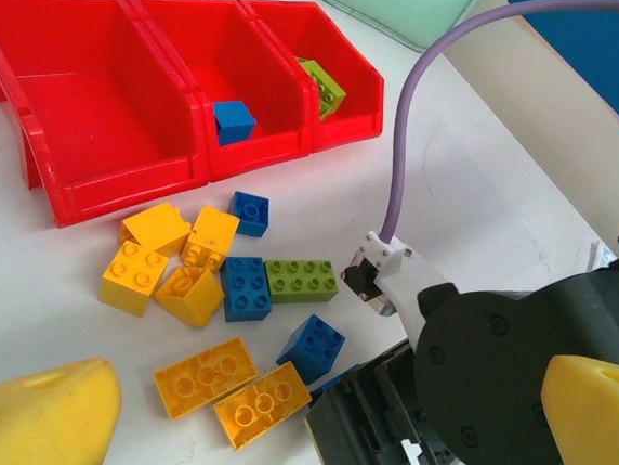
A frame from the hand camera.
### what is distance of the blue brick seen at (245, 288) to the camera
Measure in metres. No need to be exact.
About 0.33 metres.

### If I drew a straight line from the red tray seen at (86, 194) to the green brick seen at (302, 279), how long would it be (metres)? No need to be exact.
About 0.17 metres.

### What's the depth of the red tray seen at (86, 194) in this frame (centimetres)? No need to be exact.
About 30 centimetres.

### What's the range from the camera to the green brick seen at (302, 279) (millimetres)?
About 361 millimetres.

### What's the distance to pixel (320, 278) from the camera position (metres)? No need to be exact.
About 0.37 metres.

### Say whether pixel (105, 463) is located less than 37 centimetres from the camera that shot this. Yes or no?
Yes.

